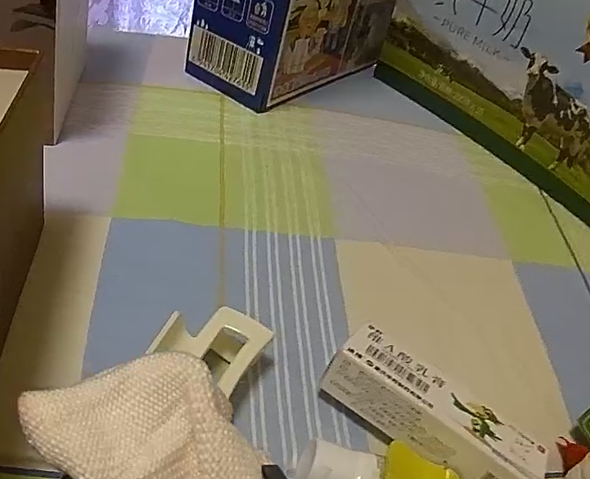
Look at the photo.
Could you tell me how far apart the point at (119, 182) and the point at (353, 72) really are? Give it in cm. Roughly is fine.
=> 31 centimeters
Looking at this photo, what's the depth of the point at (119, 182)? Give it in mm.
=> 396 millimeters
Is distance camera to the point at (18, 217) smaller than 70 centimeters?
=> yes
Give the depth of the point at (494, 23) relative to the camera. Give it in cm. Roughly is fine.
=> 51 centimeters
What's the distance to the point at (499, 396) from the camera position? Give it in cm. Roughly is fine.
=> 35 centimeters
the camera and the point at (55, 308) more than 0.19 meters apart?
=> yes
